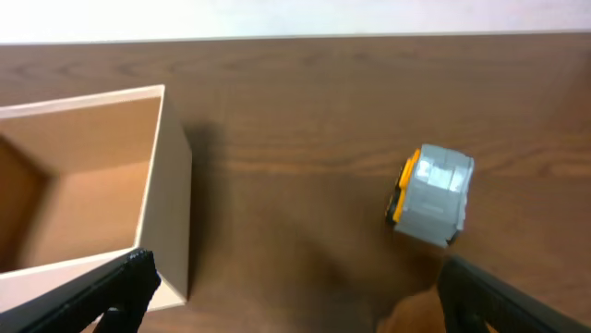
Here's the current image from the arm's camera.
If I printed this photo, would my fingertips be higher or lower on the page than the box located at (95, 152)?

Lower.

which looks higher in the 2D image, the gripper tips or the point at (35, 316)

The gripper tips.

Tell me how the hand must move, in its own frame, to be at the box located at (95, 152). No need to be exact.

Left: 9 in, down: 2 in and forward: 10 in.

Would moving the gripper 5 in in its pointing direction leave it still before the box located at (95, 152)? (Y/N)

Y.

